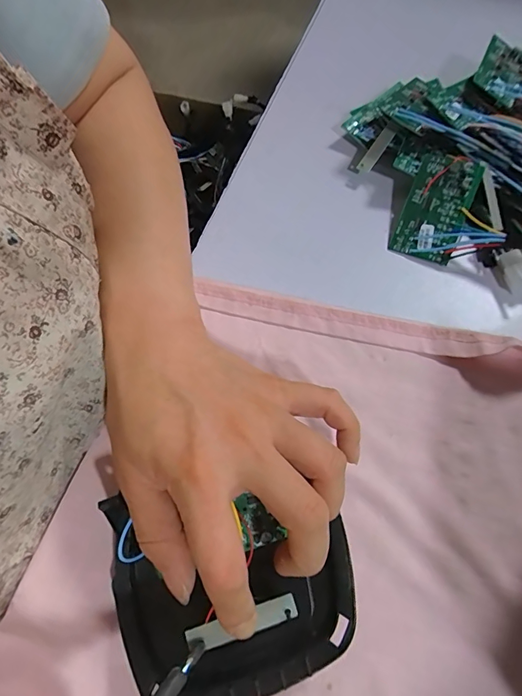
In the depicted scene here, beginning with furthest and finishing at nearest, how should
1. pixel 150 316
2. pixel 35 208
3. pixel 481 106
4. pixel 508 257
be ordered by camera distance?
pixel 481 106, pixel 508 257, pixel 150 316, pixel 35 208

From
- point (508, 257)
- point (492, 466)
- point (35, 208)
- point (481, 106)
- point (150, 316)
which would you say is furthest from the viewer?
point (481, 106)

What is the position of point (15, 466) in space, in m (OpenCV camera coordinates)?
(-0.115, 0.056, 0.189)

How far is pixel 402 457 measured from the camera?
0.25 m

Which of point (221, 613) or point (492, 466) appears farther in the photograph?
point (492, 466)

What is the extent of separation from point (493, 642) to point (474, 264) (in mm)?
239

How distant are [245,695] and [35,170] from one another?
0.814ft

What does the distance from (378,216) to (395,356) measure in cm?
13.2

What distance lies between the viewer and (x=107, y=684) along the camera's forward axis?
20.8 cm

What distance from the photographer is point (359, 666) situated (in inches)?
8.10

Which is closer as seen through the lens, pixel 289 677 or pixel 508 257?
pixel 289 677

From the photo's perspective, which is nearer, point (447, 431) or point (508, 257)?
point (447, 431)

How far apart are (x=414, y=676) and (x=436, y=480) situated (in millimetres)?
99

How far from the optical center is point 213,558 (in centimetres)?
16.7

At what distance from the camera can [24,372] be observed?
17.5cm

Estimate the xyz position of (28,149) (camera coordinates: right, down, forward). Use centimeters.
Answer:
(-9.9, -8.5, 17.2)

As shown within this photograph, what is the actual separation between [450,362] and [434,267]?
8.0 centimetres

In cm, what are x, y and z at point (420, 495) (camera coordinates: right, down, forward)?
(9.4, 8.7, 23.8)

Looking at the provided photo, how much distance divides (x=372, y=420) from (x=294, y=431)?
83 mm

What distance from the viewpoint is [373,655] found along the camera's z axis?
20.8 centimetres

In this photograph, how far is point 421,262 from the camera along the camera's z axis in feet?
1.01

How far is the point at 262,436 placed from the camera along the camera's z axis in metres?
0.19

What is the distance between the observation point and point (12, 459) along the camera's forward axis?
0.612 ft
